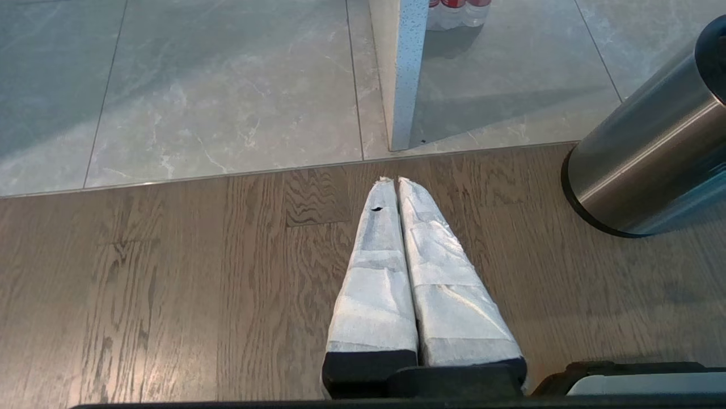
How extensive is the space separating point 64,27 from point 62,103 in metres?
0.271

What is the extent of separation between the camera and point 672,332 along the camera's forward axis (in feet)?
2.162

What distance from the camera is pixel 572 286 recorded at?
27.33 inches

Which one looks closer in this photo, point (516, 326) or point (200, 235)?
point (516, 326)

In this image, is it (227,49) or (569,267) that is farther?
(227,49)

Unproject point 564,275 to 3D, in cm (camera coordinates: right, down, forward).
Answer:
(38.7, 12.2, 70.3)

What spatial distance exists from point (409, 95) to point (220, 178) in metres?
0.440

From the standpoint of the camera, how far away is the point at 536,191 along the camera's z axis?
30.37 inches

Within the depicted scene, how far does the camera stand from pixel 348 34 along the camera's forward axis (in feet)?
3.161

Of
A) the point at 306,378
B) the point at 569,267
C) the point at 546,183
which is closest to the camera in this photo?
the point at 306,378

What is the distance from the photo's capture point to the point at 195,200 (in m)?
0.782

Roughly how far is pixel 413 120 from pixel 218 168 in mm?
451

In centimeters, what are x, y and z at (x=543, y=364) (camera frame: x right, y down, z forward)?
(31.9, 26.8, 64.4)

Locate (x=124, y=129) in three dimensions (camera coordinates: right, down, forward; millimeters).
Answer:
(-556, -191, 859)

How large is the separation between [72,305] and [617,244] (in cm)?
106.8

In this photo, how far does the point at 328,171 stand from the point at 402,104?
0.227 meters

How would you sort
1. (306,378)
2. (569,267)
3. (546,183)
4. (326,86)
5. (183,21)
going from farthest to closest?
(183,21), (326,86), (546,183), (569,267), (306,378)

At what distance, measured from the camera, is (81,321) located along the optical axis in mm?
694

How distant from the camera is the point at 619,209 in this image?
2.192 ft

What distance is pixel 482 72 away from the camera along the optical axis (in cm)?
89.9

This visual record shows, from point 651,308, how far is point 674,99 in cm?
39.2

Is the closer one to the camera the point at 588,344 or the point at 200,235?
the point at 588,344

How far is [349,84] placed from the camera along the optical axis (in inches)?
35.31
